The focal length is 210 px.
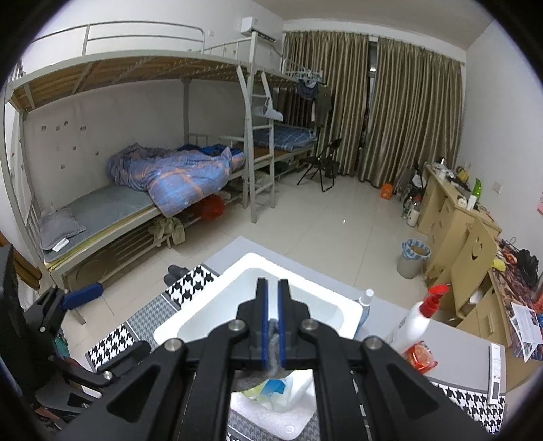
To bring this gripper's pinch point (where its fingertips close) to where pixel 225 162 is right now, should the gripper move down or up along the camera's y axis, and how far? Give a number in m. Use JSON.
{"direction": "up", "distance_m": 0.565}

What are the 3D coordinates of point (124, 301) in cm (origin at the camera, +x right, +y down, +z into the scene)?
(-102.3, 49.1, 111.4)

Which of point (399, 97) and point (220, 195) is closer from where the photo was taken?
point (220, 195)

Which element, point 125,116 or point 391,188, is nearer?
point 125,116

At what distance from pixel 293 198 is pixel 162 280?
1.815 meters

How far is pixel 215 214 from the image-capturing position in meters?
1.853

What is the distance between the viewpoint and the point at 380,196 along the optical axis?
296.2 centimetres

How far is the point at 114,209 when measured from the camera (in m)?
1.169

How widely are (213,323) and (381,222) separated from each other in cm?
249.4

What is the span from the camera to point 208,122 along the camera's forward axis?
8.131ft

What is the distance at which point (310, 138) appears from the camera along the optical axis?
3.236 meters

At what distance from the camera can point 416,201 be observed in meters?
2.301

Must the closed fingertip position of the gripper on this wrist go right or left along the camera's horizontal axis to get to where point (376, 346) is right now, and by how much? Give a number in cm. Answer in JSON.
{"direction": "right", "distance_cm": 3.7}

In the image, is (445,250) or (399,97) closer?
(445,250)

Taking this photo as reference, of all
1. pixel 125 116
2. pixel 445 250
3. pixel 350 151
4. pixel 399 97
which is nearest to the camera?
pixel 445 250

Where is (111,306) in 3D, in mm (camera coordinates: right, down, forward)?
(-1111, 522, 1056)

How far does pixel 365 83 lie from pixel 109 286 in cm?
425.4

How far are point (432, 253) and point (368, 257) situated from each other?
2.079 ft

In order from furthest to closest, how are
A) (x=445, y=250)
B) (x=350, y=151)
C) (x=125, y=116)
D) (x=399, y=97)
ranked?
(x=350, y=151) → (x=399, y=97) → (x=125, y=116) → (x=445, y=250)

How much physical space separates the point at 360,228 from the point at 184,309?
218.3 centimetres

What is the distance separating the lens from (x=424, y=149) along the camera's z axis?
101.15 inches

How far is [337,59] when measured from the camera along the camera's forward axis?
8.317 ft

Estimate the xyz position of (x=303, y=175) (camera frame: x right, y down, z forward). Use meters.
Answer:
(0.502, -0.889, 3.242)

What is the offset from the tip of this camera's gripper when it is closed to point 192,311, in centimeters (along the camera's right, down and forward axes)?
(-8.9, 5.4, 7.8)

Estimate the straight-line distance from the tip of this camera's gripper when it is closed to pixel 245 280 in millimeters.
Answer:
154

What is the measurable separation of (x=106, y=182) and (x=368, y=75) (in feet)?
13.308

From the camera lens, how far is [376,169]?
3.204 metres
